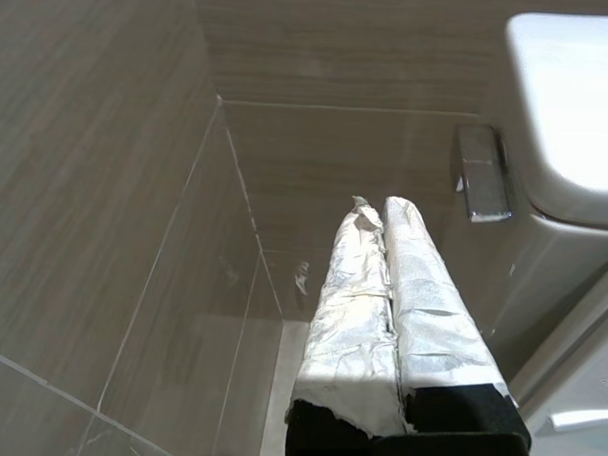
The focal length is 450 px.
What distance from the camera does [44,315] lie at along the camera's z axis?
0.304 metres

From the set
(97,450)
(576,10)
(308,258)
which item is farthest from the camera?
(308,258)

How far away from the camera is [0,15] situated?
267mm

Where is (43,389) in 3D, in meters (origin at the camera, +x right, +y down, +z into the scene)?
(-0.172, 0.107, 0.306)

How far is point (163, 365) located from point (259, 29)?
37.6cm

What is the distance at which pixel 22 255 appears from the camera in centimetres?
28.6

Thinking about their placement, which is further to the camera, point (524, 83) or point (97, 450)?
point (97, 450)

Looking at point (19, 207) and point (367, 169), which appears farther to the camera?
point (367, 169)

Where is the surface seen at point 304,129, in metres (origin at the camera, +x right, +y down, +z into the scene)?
(0.002, -0.132, 0.610)

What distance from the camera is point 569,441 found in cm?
33.6

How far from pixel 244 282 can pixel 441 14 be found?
0.491 m

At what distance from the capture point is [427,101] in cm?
55.9

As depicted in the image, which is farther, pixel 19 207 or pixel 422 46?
pixel 422 46

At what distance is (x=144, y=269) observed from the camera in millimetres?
438

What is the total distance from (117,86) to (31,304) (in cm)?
18.8

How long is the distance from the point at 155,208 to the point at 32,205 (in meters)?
0.163

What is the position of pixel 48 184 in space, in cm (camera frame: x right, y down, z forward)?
(-16.7, -2.9, 30.7)

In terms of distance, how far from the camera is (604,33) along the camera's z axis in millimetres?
327

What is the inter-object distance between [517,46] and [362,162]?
337 mm

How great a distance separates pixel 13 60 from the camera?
27.6 cm

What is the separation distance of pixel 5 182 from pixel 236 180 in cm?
41.0

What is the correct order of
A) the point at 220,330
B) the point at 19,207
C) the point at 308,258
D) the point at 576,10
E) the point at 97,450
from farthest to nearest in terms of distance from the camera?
the point at 308,258 → the point at 220,330 → the point at 576,10 → the point at 97,450 → the point at 19,207

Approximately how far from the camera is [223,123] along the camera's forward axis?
1.989 ft
